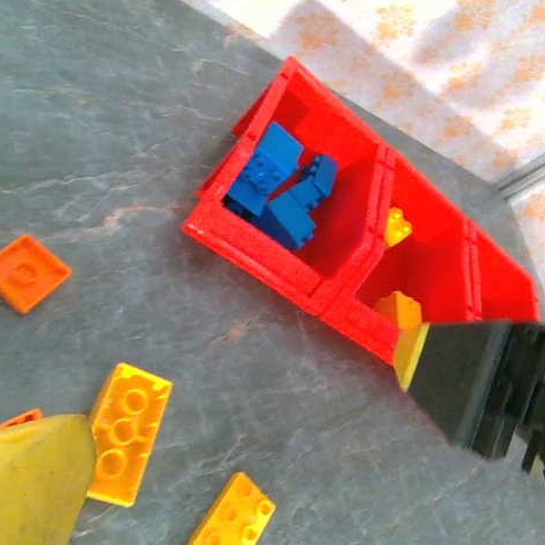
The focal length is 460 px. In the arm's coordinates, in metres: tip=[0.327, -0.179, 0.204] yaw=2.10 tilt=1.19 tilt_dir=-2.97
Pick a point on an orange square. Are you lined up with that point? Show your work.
Orange square: at (23, 271)
Going straight down, the gripper lands at: (52, 516)
Gap right in the image ≈ -0.050 m
Gap up in the image ≈ 0.112 m
Image right, in the arm's axes = (cos(yaw), sin(yaw)) = (cos(2.10), sin(2.10)) = (-0.505, 0.863)
Image up, in the arm's axes = (-sin(yaw), cos(yaw)) = (-0.863, -0.505)
Move = gap right * image right + gap up * image up = -0.050 * (-0.505, 0.863) + 0.112 * (-0.863, -0.505) = (-0.071, -0.100) m
Target = tip + move = (0.327, -0.179) + (-0.071, -0.100) = (0.256, -0.279) m
Length of the move = sqrt((-0.071)^2 + (-0.100)^2) = 0.123 m
Lined up (within 0.02 m)? 0.123 >= 0.02, so no
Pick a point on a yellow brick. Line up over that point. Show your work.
Yellow brick: at (132, 400)
Going straight down, the gripper lands at: (52, 516)
Gap right in the image ≈ 0.018 m
Gap up in the image ≈ 0.054 m
Image right, in the arm's axes = (cos(yaw), sin(yaw)) = (cos(2.10), sin(2.10)) = (-0.505, 0.863)
Image up, in the arm's axes = (-sin(yaw), cos(yaw)) = (-0.863, -0.505)
Move = gap right * image right + gap up * image up = 0.018 * (-0.505, 0.863) + 0.054 * (-0.863, -0.505) = (-0.056, -0.012) m
Target = tip + move = (0.327, -0.179) + (-0.056, -0.012) = (0.271, -0.191) m
Length of the move = sqrt((-0.056)^2 + (-0.012)^2) = 0.057 m
Lined up already (within 0.02 m)? 0.057 >= 0.02, so no
